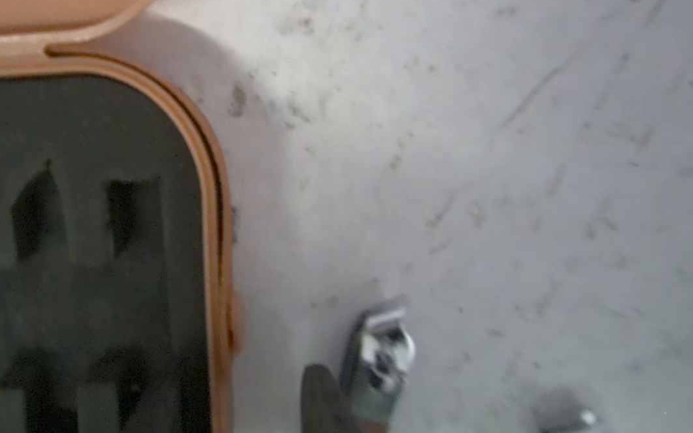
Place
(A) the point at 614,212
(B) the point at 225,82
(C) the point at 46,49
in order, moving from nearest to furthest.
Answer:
(C) the point at 46,49 → (B) the point at 225,82 → (A) the point at 614,212

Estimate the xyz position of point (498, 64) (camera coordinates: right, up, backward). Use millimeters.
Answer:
(33, 33, -108)

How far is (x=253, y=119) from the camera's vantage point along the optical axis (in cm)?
10.0

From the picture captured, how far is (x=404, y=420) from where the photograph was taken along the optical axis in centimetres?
12.0

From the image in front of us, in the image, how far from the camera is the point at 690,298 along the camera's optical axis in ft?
0.414

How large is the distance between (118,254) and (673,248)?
12.5 centimetres

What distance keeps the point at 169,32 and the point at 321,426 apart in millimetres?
82

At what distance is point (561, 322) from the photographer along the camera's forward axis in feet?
0.400

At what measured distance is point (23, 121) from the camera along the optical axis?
0.074 meters

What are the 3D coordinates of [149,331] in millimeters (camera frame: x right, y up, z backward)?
(-42, -23, -90)

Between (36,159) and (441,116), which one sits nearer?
(36,159)

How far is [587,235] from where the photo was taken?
11.9 centimetres

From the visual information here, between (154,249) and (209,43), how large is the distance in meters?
0.046

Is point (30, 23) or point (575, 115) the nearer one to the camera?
point (30, 23)

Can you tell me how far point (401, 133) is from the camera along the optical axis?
0.107 m

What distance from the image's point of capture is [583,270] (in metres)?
0.121

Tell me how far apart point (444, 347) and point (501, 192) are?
0.120 feet

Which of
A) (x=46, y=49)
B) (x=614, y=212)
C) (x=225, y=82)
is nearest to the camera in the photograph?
(x=46, y=49)

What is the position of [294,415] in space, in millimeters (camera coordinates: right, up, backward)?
(-14, -44, -115)

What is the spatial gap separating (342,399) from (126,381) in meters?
0.046

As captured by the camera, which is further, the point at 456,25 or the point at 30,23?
the point at 456,25

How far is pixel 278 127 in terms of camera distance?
10.1cm

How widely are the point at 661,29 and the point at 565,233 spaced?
1.86 inches
